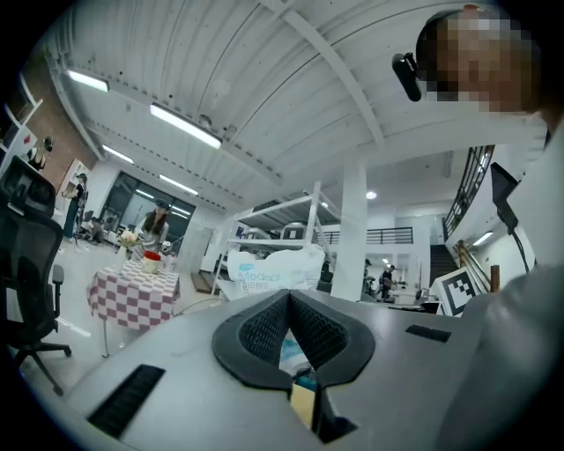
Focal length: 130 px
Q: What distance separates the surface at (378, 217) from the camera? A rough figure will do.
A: Roughly 6.2 m.
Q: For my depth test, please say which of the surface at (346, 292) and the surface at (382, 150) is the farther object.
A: The surface at (382, 150) is farther.
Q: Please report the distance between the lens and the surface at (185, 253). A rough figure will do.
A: I'd estimate 3.9 m.
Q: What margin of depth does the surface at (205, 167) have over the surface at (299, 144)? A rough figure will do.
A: About 1.0 m.
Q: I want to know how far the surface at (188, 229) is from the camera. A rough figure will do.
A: It's about 4.1 m away.
